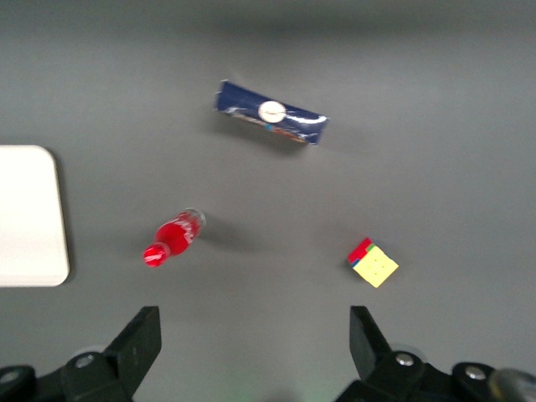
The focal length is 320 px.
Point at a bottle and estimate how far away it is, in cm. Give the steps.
Location: (176, 234)
Edge pixels: (164, 224), (183, 250)
Span in the image = √((183 − 164)² + (250 − 224)²) = 32 px
Physical span ≈ 5.1 cm
Distance from the camera = focal length × physical span ÷ span in the image = 320 × 5.1 ÷ 32 = 51.0 cm
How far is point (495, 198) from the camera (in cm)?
59.9
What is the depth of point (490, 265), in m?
0.623
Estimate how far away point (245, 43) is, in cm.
55.0
